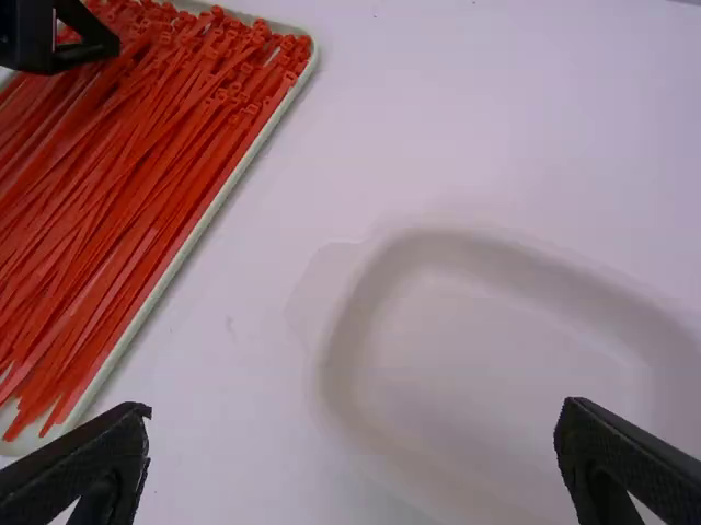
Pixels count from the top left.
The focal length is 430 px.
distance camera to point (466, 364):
250 millimeters.
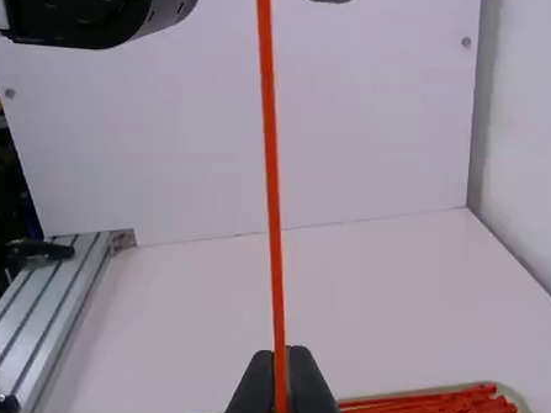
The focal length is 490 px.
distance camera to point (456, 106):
814 millimeters.
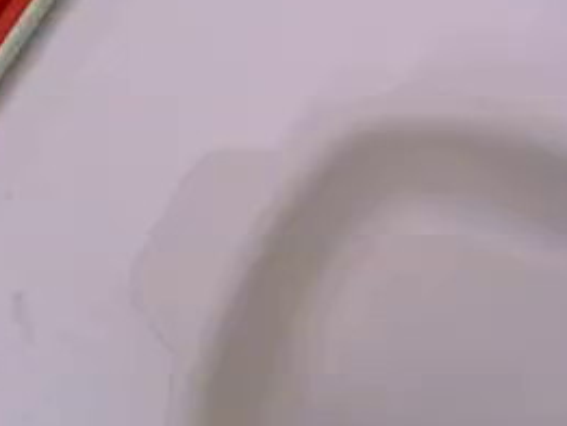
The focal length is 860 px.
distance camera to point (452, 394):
254 millimeters.
